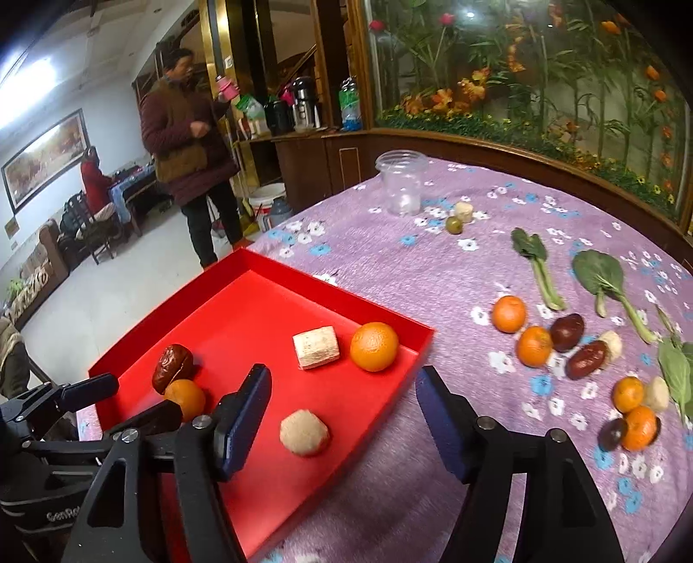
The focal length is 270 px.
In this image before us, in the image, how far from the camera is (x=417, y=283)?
26.2cm

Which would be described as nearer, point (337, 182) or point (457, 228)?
point (457, 228)

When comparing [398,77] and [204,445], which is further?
[398,77]

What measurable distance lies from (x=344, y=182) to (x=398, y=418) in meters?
1.49

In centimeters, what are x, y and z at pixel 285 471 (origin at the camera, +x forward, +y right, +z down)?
(14.4, -3.7, 11.2)

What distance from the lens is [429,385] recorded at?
0.10 metres

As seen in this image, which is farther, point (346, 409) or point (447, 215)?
point (447, 215)

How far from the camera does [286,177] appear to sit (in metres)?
1.60

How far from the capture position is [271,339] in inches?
9.00

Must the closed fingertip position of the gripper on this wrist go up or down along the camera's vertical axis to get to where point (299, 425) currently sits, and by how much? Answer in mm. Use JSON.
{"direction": "down", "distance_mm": 42}

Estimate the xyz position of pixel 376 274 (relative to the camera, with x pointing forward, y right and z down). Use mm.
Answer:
(280, 35, -26)

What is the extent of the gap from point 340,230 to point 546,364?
11.71 inches

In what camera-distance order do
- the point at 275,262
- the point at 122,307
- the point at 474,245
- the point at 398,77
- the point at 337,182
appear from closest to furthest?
the point at 275,262
the point at 474,245
the point at 398,77
the point at 337,182
the point at 122,307

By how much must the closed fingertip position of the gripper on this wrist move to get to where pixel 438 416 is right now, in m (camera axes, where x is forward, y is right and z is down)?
(-0.045, 0.033, 0.006)

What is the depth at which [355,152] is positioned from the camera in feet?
4.33

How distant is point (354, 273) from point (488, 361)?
0.16 meters

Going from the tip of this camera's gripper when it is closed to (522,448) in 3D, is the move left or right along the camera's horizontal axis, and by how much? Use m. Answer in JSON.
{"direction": "right", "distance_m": 0.058}

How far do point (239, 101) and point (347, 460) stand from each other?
2.10 metres

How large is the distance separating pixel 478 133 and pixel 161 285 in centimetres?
227.8

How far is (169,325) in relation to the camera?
0.798ft

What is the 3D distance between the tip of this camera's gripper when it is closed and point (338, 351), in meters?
0.07

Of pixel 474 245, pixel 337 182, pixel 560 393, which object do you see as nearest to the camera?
pixel 560 393

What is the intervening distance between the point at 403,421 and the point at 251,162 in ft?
7.01

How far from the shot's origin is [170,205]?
316.6 centimetres

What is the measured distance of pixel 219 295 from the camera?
0.927 feet

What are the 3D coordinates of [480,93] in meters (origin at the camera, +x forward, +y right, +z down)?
(0.796, 0.616, -0.915)

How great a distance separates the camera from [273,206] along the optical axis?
157.0 cm
